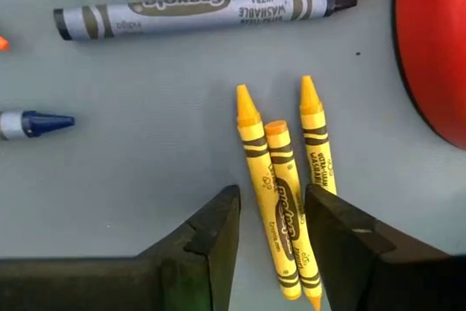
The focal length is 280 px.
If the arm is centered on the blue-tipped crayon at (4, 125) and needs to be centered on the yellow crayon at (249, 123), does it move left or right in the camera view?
right
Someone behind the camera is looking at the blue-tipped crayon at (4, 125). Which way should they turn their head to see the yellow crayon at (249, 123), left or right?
right
